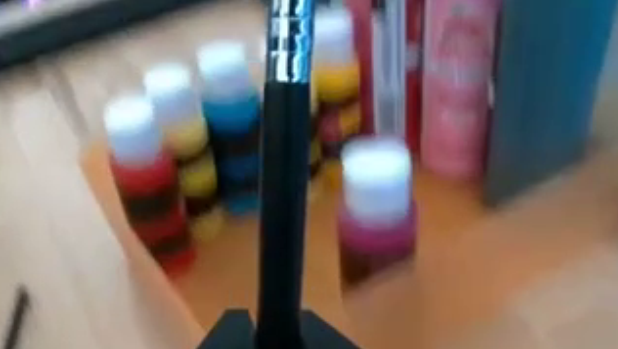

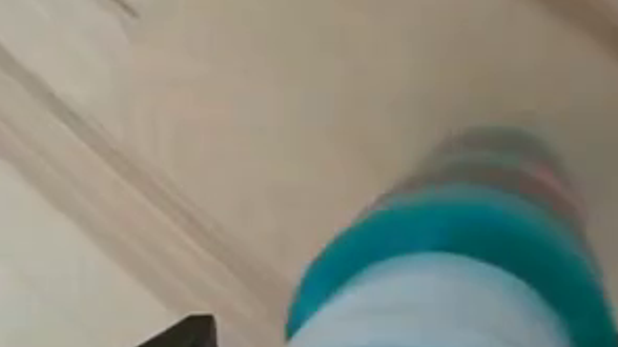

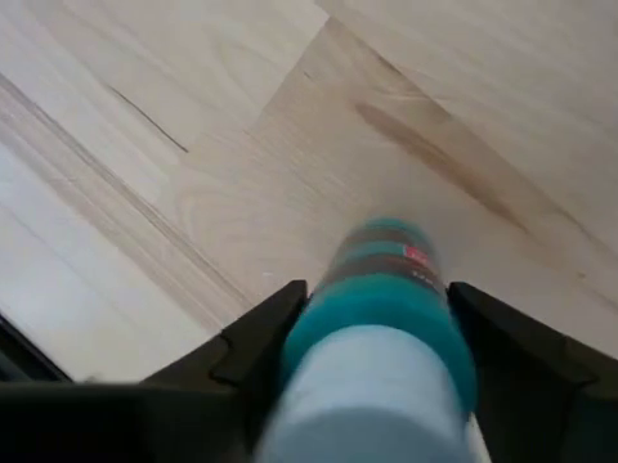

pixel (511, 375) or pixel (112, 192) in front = pixel (511, 375)
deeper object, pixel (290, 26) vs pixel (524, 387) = pixel (290, 26)
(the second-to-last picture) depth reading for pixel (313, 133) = 0.144 m
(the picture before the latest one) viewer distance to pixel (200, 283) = 0.160 m
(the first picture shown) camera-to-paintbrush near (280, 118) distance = 0.086 m
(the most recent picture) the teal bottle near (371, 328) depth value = 0.068 m
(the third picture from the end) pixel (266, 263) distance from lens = 0.090 m
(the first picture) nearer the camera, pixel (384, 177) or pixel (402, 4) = pixel (384, 177)
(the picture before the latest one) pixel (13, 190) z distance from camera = 0.172 m
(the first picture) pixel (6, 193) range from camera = 0.436 m
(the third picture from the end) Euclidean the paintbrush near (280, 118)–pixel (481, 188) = 0.330 m
